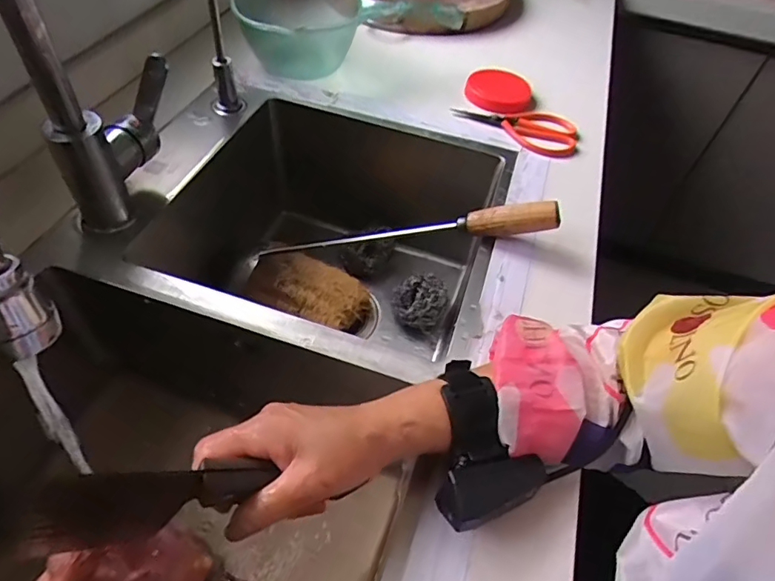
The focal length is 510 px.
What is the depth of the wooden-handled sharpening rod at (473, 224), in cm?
55.2
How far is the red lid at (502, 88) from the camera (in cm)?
68.5
